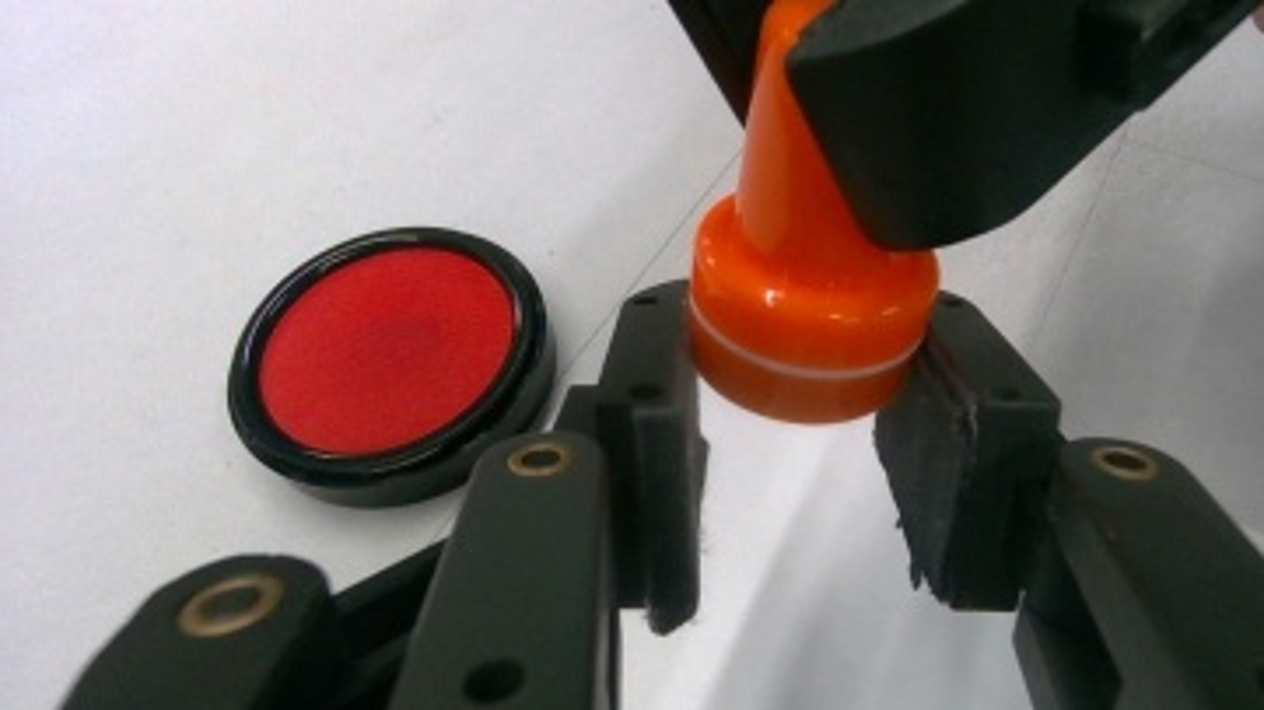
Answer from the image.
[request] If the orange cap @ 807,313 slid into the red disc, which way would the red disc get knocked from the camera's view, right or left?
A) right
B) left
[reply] B
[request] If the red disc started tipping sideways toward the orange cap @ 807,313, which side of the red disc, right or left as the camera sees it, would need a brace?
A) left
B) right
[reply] B
